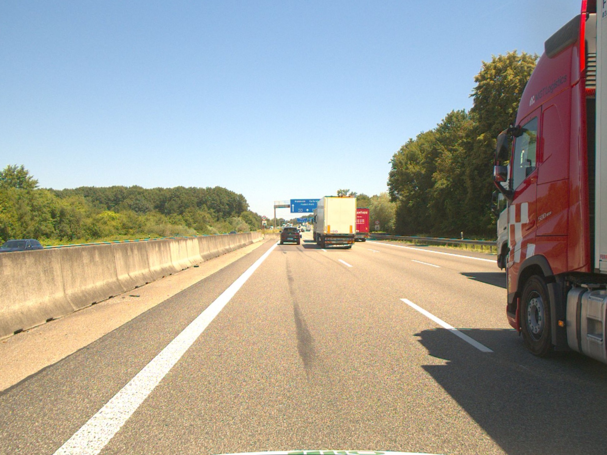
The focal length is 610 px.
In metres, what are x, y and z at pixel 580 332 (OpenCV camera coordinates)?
(2.96, 1.07, 6.55)

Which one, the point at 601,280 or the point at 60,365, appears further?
the point at 60,365

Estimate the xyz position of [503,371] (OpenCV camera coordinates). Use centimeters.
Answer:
(217, 149, 668)

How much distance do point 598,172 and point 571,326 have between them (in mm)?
1666

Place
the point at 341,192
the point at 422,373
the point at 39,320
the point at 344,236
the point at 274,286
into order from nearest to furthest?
the point at 422,373, the point at 39,320, the point at 274,286, the point at 341,192, the point at 344,236

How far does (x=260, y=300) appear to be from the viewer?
1311 cm

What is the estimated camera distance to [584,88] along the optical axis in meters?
6.60

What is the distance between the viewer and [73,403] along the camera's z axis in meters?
5.40

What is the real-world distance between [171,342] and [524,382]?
176 inches

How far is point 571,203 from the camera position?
6756mm

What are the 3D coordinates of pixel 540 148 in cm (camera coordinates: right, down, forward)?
(285, -91, 738)

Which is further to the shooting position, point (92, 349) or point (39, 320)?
point (39, 320)

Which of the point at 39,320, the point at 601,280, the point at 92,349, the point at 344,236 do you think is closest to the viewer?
the point at 601,280

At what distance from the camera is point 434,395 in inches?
224

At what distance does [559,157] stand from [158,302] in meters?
8.67

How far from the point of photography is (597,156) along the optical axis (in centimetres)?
621

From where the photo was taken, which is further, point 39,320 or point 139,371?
point 39,320

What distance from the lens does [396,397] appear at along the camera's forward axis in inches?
221

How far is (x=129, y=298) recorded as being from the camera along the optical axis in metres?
13.6

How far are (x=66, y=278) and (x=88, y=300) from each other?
0.99m

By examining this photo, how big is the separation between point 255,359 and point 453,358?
2367mm

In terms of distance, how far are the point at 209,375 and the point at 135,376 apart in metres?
0.75

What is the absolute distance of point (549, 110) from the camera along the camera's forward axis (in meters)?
7.39
